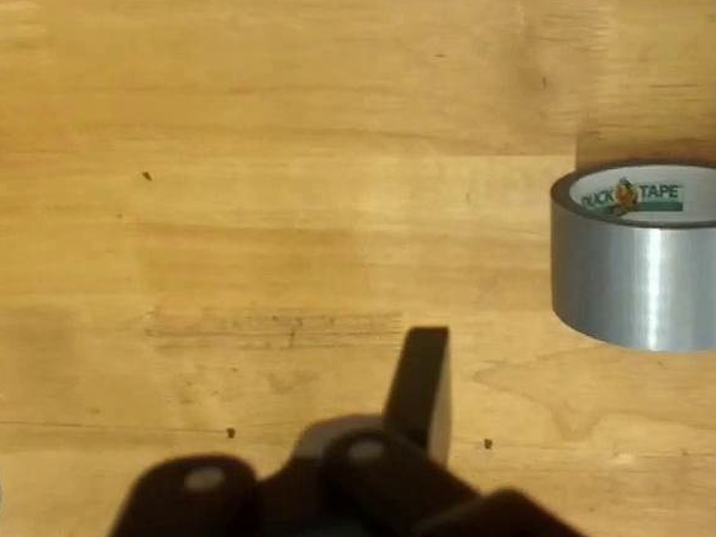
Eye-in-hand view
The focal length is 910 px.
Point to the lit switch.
lit switch not found

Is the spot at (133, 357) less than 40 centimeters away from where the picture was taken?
no

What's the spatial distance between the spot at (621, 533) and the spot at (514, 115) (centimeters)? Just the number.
23.0

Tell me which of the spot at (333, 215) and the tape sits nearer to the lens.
tape

